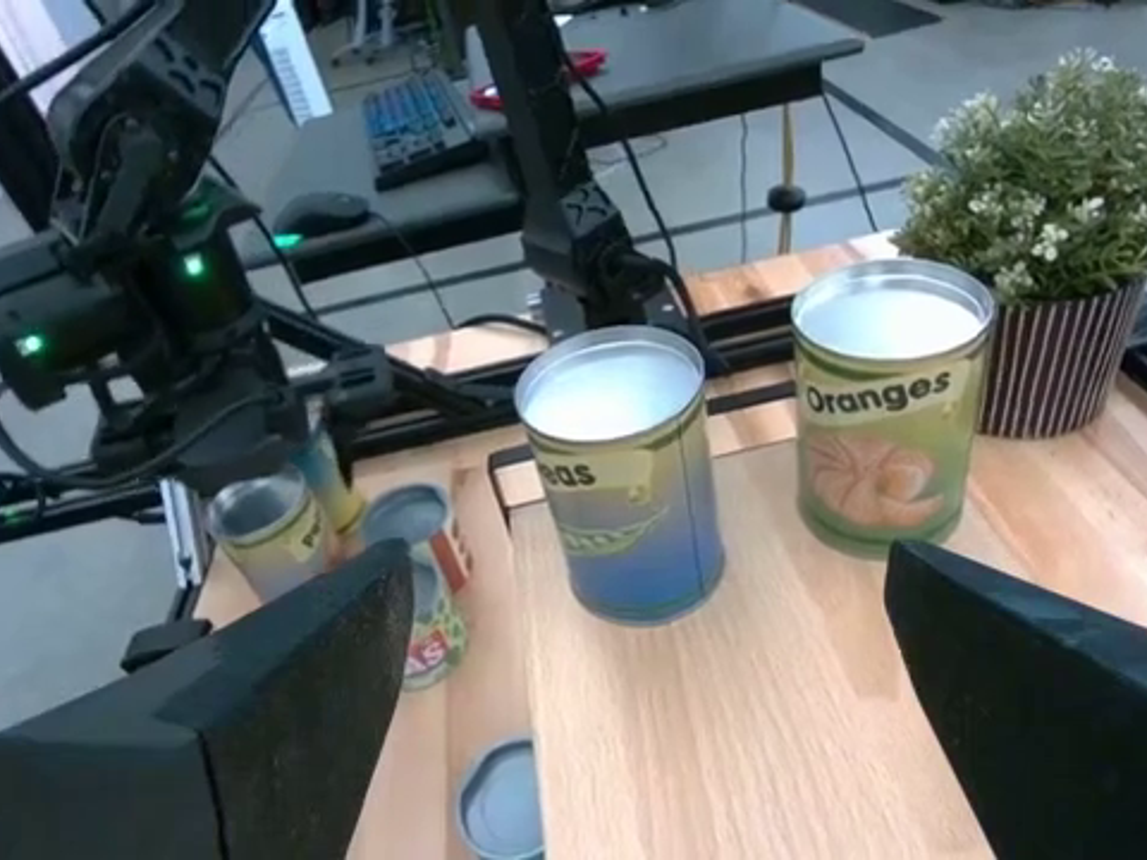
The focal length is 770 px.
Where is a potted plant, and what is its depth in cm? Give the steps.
Position in the image: (1050, 211)
Edges: (935, 169), (1139, 298)
Size in the image = √((1139 - 935)² + (298 - 169)²) = 241 px
True size ≈ 14.9 cm
Depth = focal length × true size / size in the image = 770 × 14.9 / 241 = 47.6 cm
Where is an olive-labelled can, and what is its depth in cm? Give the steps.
Position in the image: (894, 314)
Edges: (799, 407), (978, 407)
Size in the image = 978 - 799 = 179 px
True size ≈ 6.3 cm
Depth = focal length × true size / size in the image = 770 × 6.3 / 179 = 27.1 cm
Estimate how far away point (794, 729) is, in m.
0.26
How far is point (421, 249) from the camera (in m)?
0.94
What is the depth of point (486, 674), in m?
0.48
